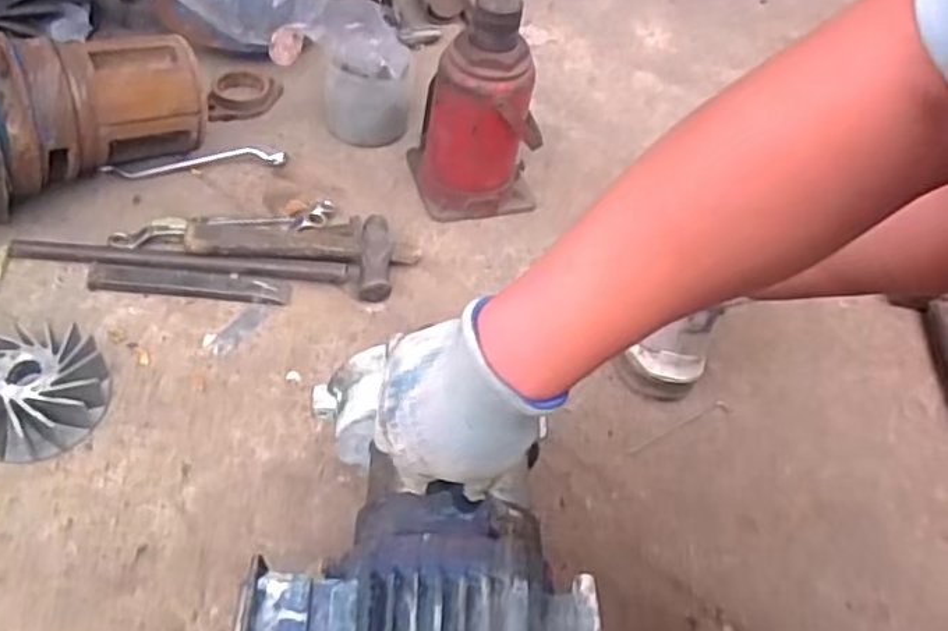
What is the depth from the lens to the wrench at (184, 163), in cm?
101.5
